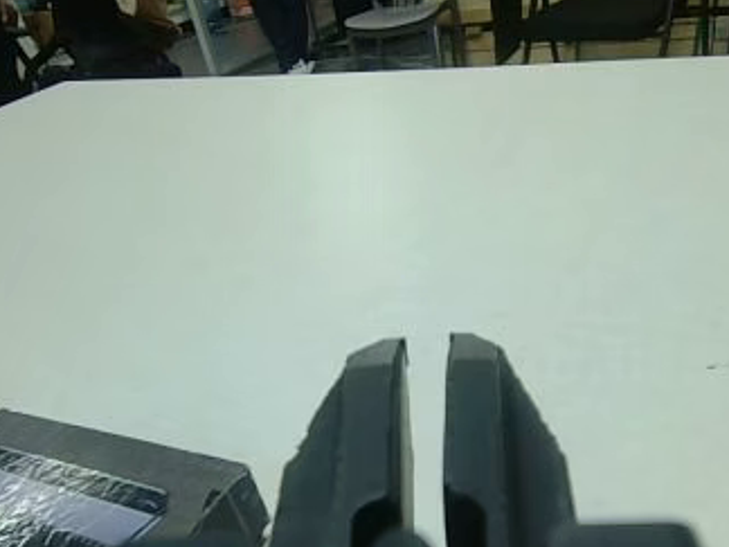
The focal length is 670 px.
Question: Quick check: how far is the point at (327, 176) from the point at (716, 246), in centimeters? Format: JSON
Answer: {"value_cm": 26.7}

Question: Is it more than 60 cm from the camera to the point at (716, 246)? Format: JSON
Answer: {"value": false}

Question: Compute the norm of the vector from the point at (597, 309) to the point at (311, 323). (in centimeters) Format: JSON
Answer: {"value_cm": 13.3}

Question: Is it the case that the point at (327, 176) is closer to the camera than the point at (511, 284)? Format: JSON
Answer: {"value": false}

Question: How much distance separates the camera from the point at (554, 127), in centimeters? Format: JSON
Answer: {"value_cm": 48.7}

